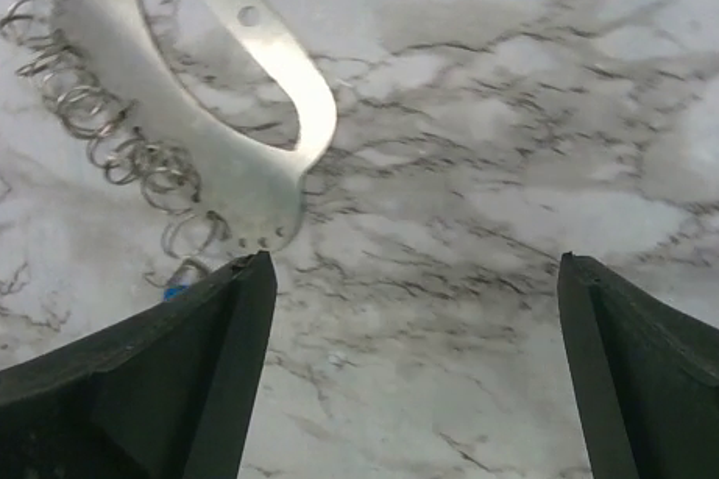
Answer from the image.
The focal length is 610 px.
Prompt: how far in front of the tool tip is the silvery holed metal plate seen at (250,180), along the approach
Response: 3 in.

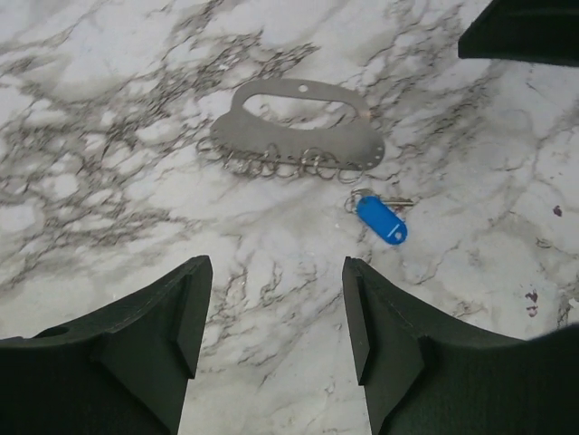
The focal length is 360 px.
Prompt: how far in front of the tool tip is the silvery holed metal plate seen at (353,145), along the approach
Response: 7 in.

